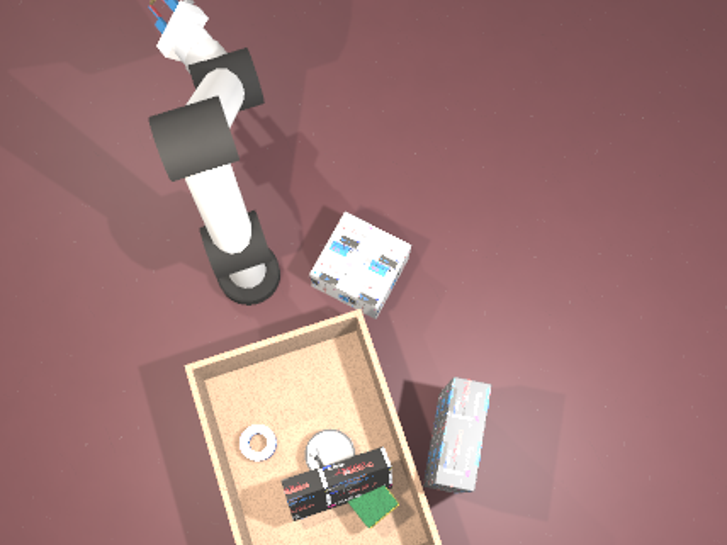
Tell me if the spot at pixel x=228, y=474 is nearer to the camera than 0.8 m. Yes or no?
no
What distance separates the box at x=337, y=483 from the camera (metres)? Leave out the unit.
1.23
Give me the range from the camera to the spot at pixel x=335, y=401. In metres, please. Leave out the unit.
1.40
